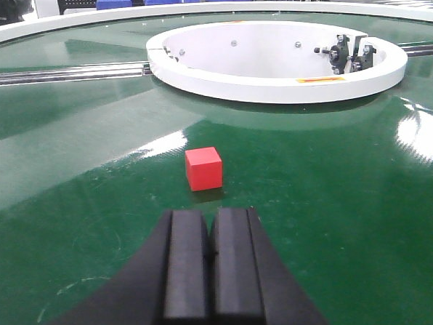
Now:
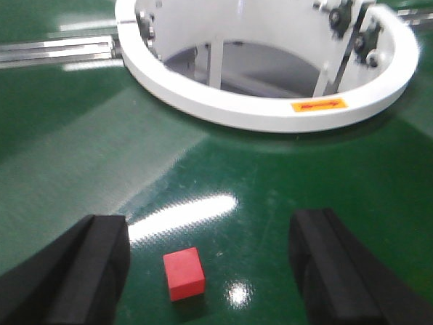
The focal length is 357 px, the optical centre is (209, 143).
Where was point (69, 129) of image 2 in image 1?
[104, 107]
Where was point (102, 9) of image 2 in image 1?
[135, 54]
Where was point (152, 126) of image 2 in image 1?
[175, 105]
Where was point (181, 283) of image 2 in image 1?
[201, 163]
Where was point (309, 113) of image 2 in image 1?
[312, 84]
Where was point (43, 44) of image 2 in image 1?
[84, 69]
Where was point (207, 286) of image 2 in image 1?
[225, 184]
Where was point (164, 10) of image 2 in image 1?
[186, 59]
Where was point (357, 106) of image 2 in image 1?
[355, 80]
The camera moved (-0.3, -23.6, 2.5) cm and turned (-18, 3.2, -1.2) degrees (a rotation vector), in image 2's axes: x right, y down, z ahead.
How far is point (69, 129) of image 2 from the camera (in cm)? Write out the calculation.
Match in image 1: (104, 107)
Lens distortion: small
Corrected for the turn = (104, 107) rotated by (18, -3.2, 1.2) degrees = (73, -19)
Parallax in y = -19 − 129 = -148 px
Pixels from centre = -19 − 143 = -162 px
Depth = (focal length × move down − pixels from centre × move ahead) / parallax = (357 × (-23.6) − (-162) × 2.5) / (-148) = (-8425.2 − (-405)) / (-148) = -8020.2 / (-148) = 54.2 cm
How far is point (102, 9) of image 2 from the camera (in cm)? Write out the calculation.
Match in image 1: (135, 54)
Lens distortion: small
Corrected for the turn = (135, 54) rotated by (18, -3.2, 1.2) degrees = (105, -85)
Parallax in y = -85 − 9 = -94 px
Pixels from centre = -85 − 143 = -228 px
Depth = (focal length × move down − pixels from centre × move ahead) / parallax = (357 × (-23.6) − (-228) × 2.5) / (-94) = (-8425.2 − (-570)) / (-94) = -7855.2 / (-94) = 83.6 cm
